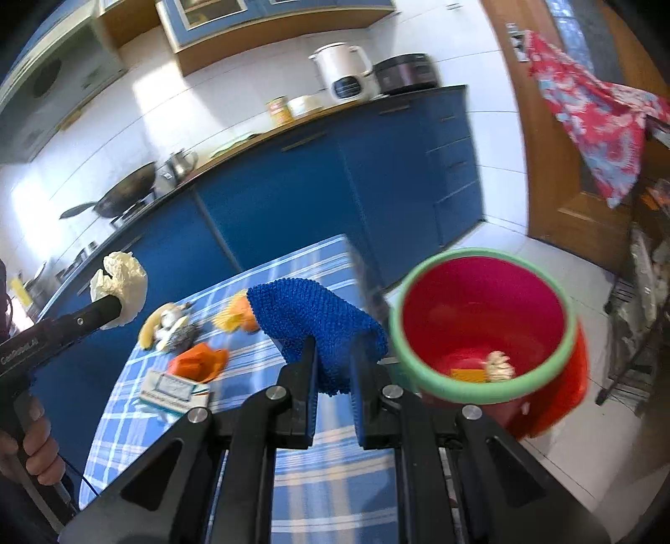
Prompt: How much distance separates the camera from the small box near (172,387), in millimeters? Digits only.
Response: 255

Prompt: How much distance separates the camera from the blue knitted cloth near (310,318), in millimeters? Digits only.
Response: 121

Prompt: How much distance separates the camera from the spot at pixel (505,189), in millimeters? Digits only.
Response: 1048

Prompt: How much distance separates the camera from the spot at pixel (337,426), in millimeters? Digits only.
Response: 209

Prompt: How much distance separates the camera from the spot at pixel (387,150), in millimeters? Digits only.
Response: 860

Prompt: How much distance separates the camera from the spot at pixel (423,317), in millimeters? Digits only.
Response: 385

